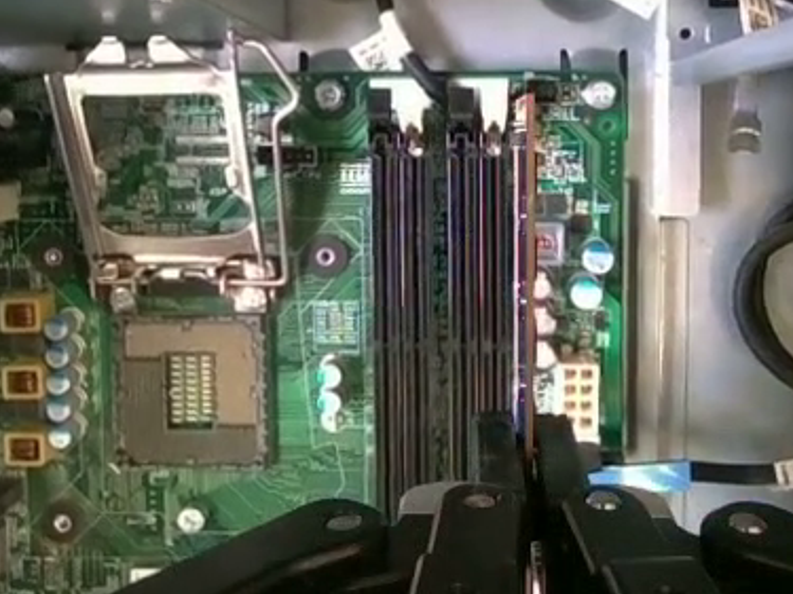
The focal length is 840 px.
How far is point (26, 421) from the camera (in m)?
0.227
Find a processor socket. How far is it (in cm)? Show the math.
Location: (180, 394)
Opposite edges: (121, 391), (265, 391)
Span in pixels = 265 - 121 = 144 px
Actual span ≈ 3.9 cm
Depth = focal length * actual span / span in pixels = 840 * 3.9 / 144 = 22.8 cm
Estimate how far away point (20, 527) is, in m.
0.231
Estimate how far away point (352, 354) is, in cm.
22.8
